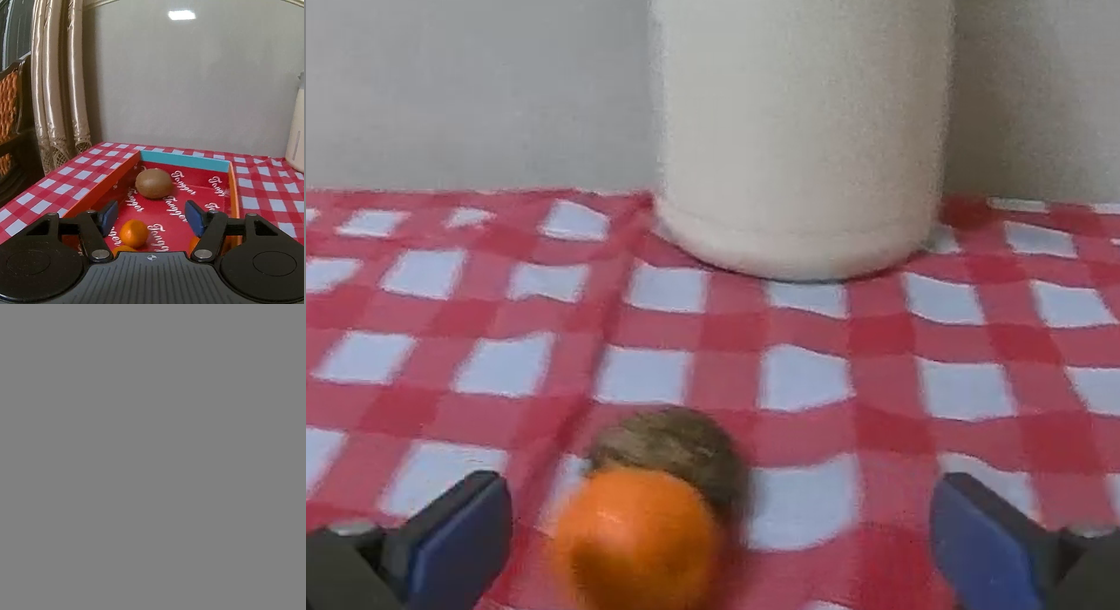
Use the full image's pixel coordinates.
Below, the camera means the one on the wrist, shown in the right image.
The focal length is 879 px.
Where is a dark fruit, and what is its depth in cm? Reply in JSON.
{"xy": [677, 442], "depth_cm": 22.5}
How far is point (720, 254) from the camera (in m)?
0.359
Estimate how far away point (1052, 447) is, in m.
0.256
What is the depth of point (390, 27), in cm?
46.3
